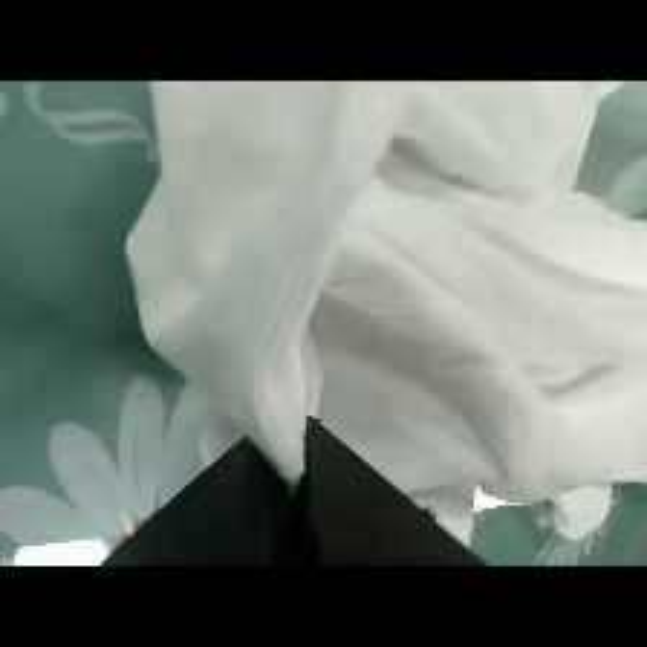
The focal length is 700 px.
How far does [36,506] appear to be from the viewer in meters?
0.17

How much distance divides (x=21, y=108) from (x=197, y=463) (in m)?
0.11

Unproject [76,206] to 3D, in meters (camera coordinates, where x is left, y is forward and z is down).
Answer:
(0.052, 0.159, -0.029)

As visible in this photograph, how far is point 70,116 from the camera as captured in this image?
0.15 meters

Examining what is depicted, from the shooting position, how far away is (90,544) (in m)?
0.19

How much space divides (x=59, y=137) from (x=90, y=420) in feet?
0.23

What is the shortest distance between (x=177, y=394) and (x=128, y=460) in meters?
0.02

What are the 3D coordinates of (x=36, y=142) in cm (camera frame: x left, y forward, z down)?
(5.7, 14.9, -4.1)

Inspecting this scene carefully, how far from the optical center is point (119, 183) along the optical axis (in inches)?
6.49

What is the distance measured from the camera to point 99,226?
0.17 metres

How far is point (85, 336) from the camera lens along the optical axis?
0.559ft

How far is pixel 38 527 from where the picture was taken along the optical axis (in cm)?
17.7

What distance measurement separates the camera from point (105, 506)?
0.619 feet

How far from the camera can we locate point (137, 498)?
195mm

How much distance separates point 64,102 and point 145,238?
37 millimetres

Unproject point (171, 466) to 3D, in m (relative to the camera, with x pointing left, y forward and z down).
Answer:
(0.037, 0.200, 0.038)

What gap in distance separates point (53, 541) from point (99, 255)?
7.6 centimetres

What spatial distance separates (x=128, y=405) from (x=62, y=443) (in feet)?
0.06
